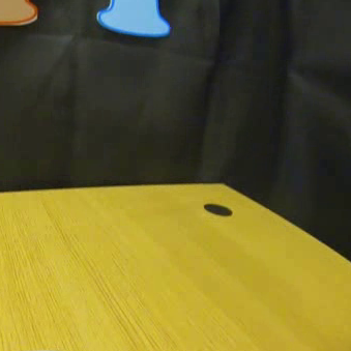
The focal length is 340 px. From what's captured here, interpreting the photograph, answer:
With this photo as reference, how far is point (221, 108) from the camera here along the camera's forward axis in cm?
68.5

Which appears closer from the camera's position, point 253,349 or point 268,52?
point 253,349

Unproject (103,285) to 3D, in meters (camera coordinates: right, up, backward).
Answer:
(-0.075, -0.139, -0.340)

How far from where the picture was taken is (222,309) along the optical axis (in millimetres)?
343

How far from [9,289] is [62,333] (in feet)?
0.296

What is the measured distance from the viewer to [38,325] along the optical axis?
25.1cm

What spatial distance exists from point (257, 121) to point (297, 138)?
97mm

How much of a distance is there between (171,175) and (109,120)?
19.1 cm

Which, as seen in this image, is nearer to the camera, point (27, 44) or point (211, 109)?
point (27, 44)

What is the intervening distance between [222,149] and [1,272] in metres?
0.538

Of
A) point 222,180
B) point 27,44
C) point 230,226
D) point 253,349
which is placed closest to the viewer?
point 253,349

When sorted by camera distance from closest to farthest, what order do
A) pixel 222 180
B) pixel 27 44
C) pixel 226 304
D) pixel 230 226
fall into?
pixel 226 304
pixel 27 44
pixel 230 226
pixel 222 180

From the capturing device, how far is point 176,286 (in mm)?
368

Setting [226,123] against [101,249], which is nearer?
[101,249]

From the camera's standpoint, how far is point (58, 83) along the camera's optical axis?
508 mm

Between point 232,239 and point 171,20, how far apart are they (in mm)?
453

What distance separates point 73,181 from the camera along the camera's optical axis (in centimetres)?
58.5

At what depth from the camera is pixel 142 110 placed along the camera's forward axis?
60.1 centimetres

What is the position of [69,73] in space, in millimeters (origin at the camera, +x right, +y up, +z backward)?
(-160, 199, -514)

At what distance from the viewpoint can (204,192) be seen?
0.726 m

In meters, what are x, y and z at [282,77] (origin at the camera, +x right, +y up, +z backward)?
(0.262, 0.251, -0.695)

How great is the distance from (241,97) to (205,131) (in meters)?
0.121

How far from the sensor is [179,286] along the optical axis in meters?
0.370
